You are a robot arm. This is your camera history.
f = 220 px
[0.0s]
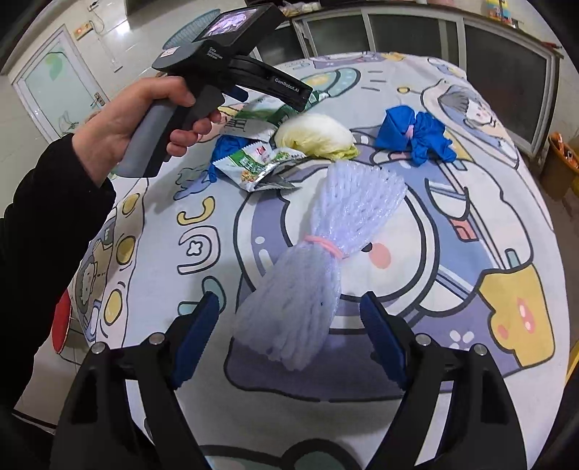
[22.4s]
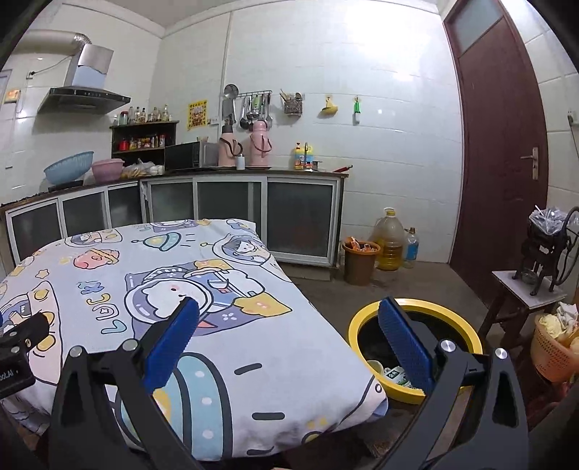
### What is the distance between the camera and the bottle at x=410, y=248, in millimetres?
1726

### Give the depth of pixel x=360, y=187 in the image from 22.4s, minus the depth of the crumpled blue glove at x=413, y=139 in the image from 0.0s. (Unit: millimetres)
1674

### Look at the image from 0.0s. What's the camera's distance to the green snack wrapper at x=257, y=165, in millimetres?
214

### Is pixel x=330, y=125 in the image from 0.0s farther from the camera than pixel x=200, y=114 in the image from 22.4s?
No.

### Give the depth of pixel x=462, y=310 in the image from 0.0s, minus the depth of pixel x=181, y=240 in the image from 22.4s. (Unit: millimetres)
-521

